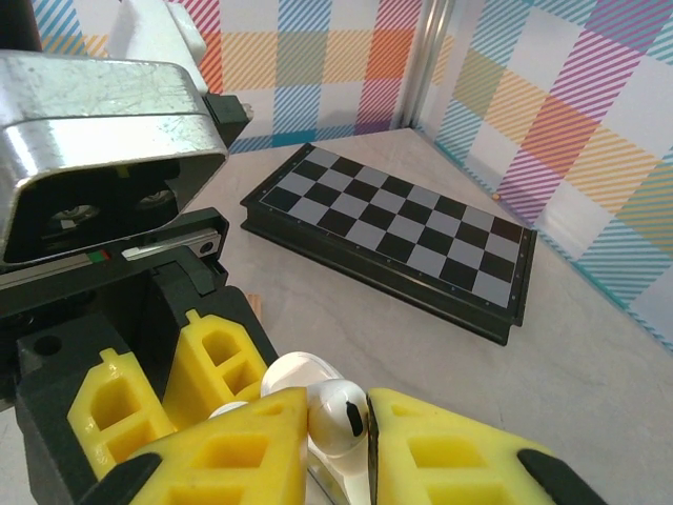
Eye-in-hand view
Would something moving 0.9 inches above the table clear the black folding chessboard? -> No.
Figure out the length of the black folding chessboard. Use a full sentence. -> The actual length of the black folding chessboard is close to 13.8 inches.
